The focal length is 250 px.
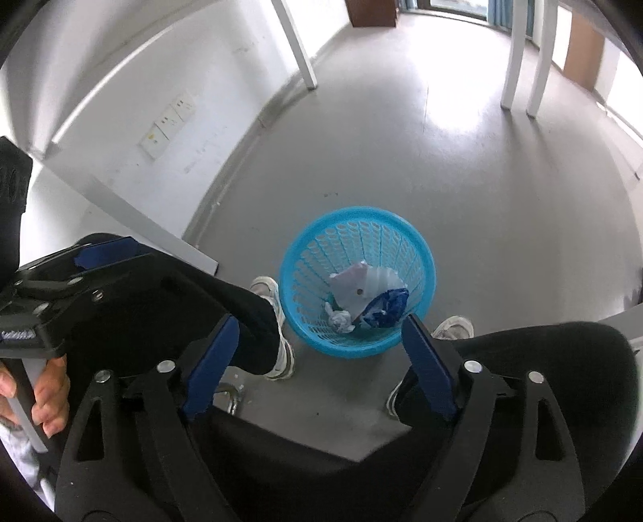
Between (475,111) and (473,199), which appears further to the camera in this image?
(475,111)

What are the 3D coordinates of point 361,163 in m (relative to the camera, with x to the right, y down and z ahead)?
(0.144, -0.313, 0.804)

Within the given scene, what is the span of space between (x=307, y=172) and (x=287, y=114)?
446 millimetres

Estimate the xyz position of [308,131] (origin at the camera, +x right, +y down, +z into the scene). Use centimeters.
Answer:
(-4.8, -51.6, 94.7)

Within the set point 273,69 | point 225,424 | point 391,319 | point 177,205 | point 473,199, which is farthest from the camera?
point 273,69

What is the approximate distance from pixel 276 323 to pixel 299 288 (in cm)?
12.3

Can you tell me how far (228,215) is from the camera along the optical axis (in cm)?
86.2

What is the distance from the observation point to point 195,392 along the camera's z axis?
0.221ft

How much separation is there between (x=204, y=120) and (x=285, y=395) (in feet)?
3.05

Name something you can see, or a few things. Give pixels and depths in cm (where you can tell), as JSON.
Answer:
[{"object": "small white paper ball", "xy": [340, 319], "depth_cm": 53.8}, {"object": "crumpled blue wrapper", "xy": [386, 307], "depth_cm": 48.8}, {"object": "light blue mesh wastebasket", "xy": [418, 241]}, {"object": "white plastic wrapper", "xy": [362, 287], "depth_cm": 54.7}]

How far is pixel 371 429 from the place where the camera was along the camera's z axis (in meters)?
0.48

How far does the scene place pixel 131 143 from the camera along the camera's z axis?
19.76 inches

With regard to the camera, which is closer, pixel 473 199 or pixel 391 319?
pixel 391 319

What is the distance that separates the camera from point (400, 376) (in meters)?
0.52

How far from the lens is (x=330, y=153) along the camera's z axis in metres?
0.86

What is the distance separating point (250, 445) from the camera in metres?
0.19

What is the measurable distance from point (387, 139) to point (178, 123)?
74.3 centimetres

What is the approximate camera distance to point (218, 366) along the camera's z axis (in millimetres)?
88
